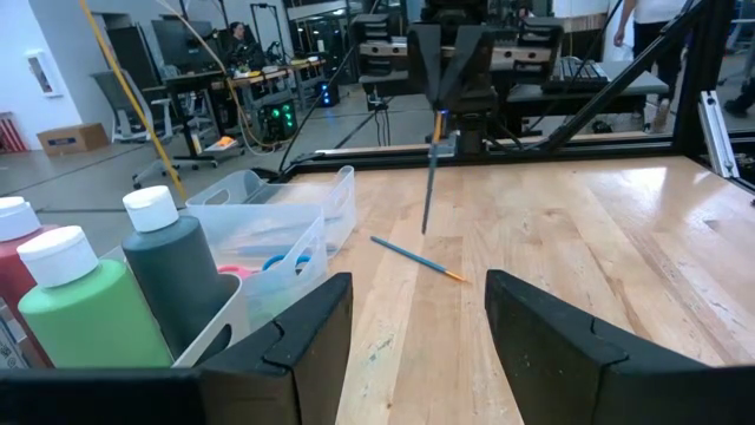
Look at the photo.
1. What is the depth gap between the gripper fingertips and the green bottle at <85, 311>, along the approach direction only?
6.7cm ahead.
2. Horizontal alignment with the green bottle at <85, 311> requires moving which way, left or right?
The green bottle at <85, 311>? left.
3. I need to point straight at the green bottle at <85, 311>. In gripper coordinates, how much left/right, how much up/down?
You'd move 16.0cm to the left and 5.5cm down.
